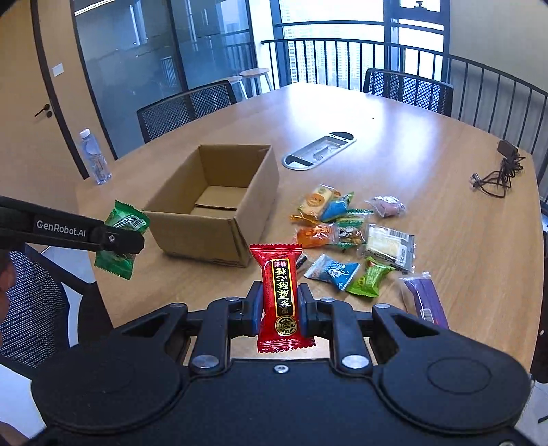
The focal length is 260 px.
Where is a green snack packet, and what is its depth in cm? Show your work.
Location: (366, 285)
Edges: (360, 295), (379, 263)
Span in the image = √((379 − 360)² + (295 − 263)²) = 37 px
Real span ≈ 4.8 cm
Depth = focal length × real span / span in the image = 260 × 4.8 / 37 = 33.7 cm
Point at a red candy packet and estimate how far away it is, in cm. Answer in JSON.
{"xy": [280, 330], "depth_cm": 12.2}
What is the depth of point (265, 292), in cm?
13.4
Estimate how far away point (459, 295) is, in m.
0.293
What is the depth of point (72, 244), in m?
0.103
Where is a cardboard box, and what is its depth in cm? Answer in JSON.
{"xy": [221, 178], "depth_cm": 51.2}
